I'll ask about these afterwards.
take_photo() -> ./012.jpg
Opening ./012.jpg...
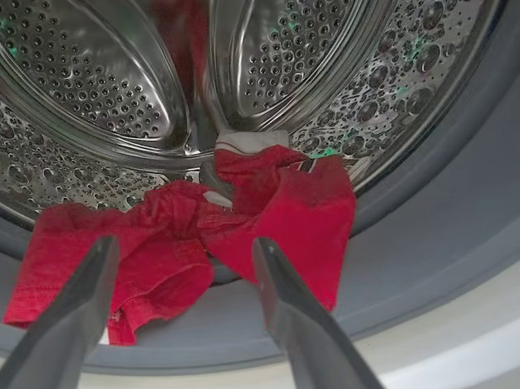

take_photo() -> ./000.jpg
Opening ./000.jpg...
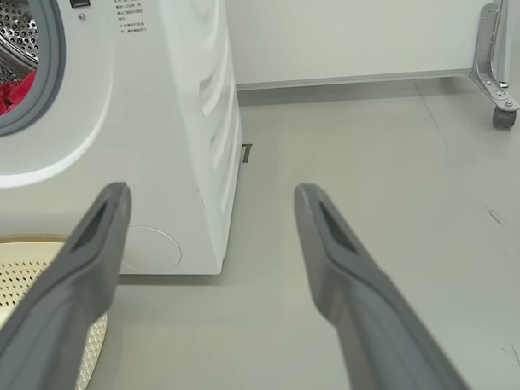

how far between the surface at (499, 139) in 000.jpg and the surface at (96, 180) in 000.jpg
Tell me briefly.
Approximately 89.5 centimeters.
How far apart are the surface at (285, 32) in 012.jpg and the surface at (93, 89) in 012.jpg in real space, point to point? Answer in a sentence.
It comes to 26.1 centimeters.
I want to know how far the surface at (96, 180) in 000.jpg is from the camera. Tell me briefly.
Maybe 57.2 centimeters.
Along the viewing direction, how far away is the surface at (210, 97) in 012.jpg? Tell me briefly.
Estimated at 47.6 centimeters.
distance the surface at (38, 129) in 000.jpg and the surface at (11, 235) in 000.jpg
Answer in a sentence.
It's about 19.1 centimeters.
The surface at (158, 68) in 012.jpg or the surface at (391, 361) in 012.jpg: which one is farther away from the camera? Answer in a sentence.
The surface at (158, 68) in 012.jpg is the more distant one.
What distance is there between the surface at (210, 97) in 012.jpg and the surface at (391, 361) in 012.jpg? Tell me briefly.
Roughly 38.5 centimeters in a straight line.
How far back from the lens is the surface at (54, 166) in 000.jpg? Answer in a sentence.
Its depth is about 57.1 centimeters.
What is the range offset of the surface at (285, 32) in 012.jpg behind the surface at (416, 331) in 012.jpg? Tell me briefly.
Just about 25.2 centimeters.
